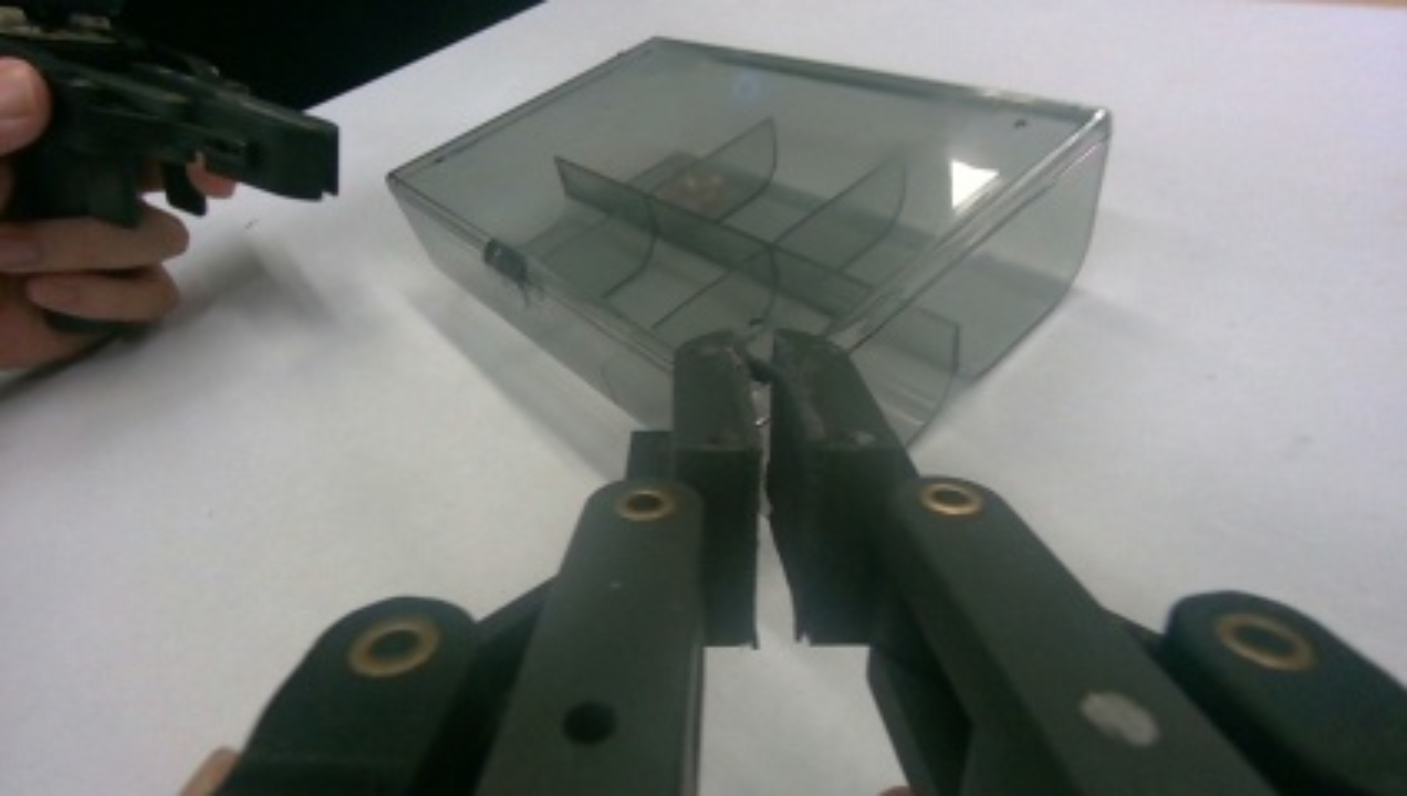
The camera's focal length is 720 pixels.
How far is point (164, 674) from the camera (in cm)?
17.5
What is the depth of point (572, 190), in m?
0.28
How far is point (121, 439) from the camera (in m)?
0.26
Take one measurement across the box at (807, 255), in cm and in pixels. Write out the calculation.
Real size ≈ 20.3 cm
Edge pixels: (394, 190), (1059, 296)
Apparent size = √((1059 - 394)² + (296 - 190)²) = 673 px
